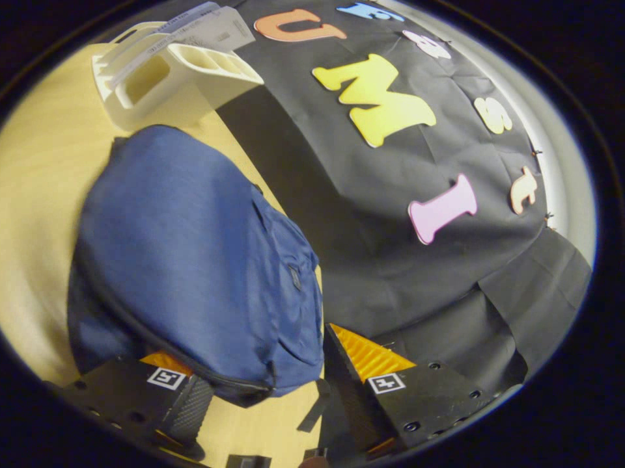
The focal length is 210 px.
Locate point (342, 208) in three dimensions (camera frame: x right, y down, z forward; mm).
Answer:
(102, -98, 703)

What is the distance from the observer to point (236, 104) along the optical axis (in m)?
0.57

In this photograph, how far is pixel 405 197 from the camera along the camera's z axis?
0.67 metres

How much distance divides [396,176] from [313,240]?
1.258 ft

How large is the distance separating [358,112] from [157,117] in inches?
22.81

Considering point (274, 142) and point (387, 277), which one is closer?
point (274, 142)

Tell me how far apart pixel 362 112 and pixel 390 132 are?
4.61 inches

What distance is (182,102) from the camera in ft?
0.79

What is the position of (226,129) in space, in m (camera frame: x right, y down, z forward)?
(-0.275, -0.422, 0.622)

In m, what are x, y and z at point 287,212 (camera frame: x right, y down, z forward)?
(-0.083, -0.086, 0.723)

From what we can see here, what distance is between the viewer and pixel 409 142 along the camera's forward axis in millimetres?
616

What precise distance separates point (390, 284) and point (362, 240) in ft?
0.81

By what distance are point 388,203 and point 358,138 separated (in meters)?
0.26

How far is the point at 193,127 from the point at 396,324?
1.10 metres

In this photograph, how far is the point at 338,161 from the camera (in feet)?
2.12

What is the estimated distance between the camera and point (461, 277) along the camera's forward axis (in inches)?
30.01

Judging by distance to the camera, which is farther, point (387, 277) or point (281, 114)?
point (387, 277)

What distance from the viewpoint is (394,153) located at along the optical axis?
63.0 centimetres

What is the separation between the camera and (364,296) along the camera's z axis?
814mm

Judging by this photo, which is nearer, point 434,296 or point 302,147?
point 302,147

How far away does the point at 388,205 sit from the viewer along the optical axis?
686 mm
